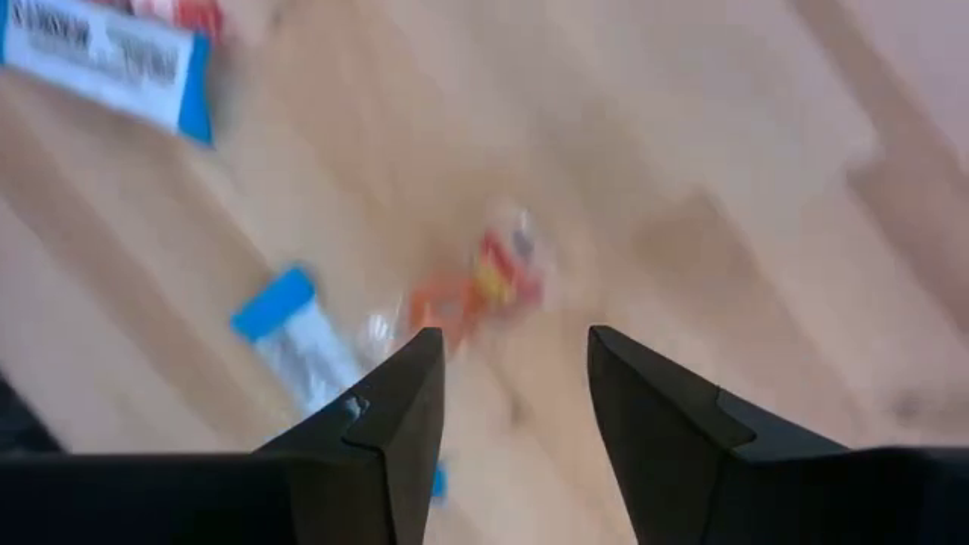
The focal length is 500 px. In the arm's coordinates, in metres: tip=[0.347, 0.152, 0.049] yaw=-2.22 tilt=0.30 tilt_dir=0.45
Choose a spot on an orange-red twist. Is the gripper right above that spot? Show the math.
Orange-red twist: pixel (483, 291)
Spot straight below the gripper: (557, 290)
Offset right in the picture: about -0.023 m
Offset up in the picture: about -0.001 m
Picture right, in the arm's axes = (cos(yaw), sin(yaw)) = (cos(-2.22), sin(-2.22)) = (-0.605, -0.797)
Picture up, in the arm's axes = (-sin(yaw), cos(yaw)) = (0.797, -0.605)
Move = offset right * picture right + offset up * picture up = -0.023 * (-0.605, -0.797) + (-0.001) * (0.797, -0.605) = (0.013, 0.019) m
New position = tip + move = (0.347, 0.152) + (0.013, 0.019) = (0.360, 0.171) m
Distance to move = sqrt(0.013^2 + 0.019^2) = 0.023 m
Lined up (within 0.02 m)? 0.023 >= 0.02, so no
